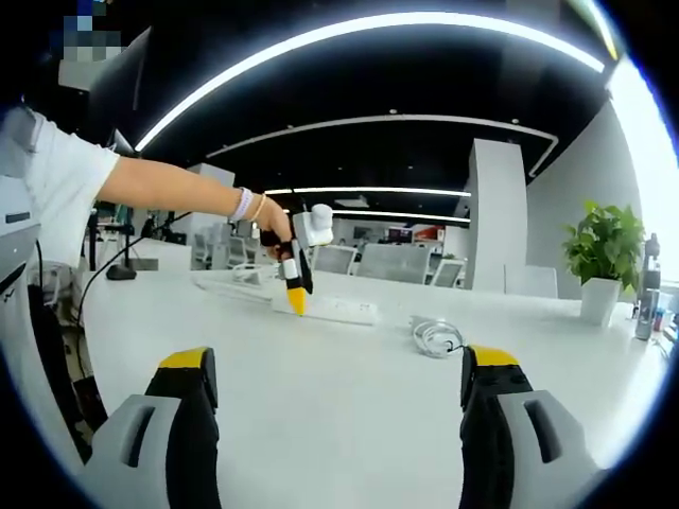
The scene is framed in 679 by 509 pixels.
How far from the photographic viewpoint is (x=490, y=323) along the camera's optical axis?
0.436 metres

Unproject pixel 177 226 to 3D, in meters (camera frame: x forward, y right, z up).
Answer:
(4.246, -3.740, 0.650)

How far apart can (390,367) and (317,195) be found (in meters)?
5.358

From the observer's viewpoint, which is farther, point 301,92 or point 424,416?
point 301,92

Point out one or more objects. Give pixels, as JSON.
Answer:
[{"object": "cable coil", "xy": [436, 337]}, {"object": "power strip", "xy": [334, 310]}, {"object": "potted plant", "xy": [605, 259]}, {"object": "bottle", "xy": [648, 275]}]

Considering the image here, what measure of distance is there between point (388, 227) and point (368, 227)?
47.0 cm

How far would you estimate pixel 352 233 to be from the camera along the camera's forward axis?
207.21 inches

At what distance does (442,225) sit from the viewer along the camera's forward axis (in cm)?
472.6

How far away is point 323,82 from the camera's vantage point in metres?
2.146

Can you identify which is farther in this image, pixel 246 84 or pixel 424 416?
pixel 246 84

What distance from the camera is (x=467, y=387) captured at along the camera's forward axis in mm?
71

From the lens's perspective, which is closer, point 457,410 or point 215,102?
point 457,410

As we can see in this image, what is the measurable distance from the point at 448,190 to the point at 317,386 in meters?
4.902

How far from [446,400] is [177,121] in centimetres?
453.9

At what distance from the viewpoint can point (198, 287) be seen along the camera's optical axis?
1.664 ft

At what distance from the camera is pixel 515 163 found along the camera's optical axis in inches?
89.34

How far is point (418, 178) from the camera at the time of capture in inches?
166.99

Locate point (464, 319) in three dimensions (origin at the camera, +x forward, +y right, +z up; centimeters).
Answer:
(46.6, 30.5, -15.9)
